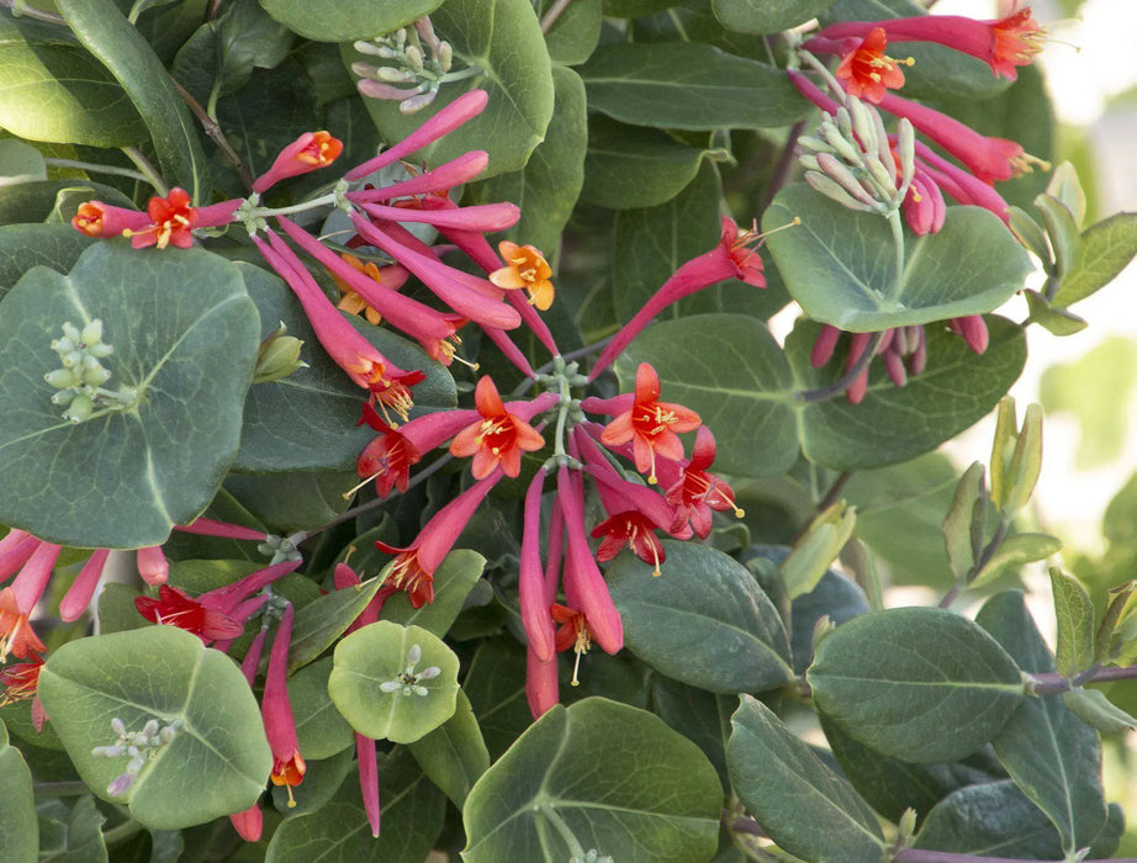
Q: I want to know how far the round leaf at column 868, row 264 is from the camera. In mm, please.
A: 373mm.
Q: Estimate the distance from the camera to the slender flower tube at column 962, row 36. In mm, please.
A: 381mm.
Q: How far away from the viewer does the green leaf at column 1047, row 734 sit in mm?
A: 389mm.
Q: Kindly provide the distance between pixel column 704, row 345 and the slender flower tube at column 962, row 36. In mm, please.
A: 85mm.
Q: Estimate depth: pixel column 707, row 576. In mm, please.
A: 368mm.
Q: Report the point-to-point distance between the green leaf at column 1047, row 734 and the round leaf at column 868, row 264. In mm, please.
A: 110mm.
